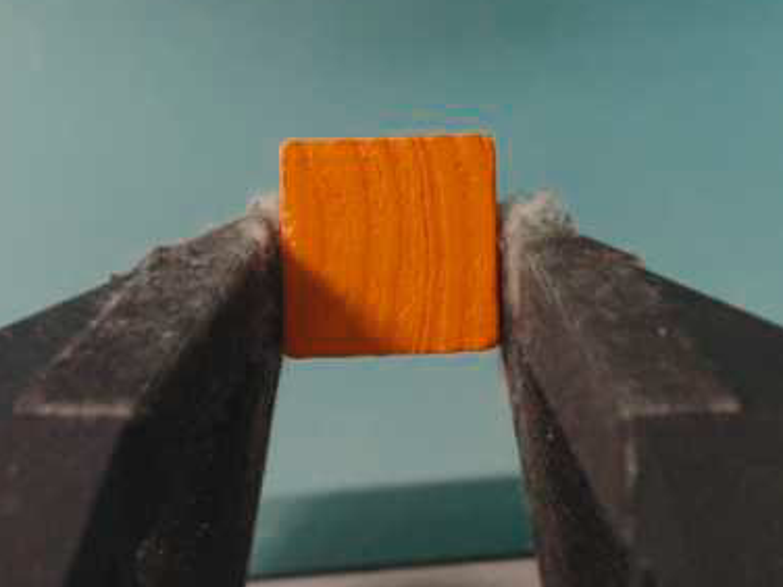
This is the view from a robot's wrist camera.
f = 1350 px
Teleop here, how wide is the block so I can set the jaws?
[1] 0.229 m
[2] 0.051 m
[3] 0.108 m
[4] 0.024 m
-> [4] 0.024 m
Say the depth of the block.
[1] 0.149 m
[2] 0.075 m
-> [1] 0.149 m
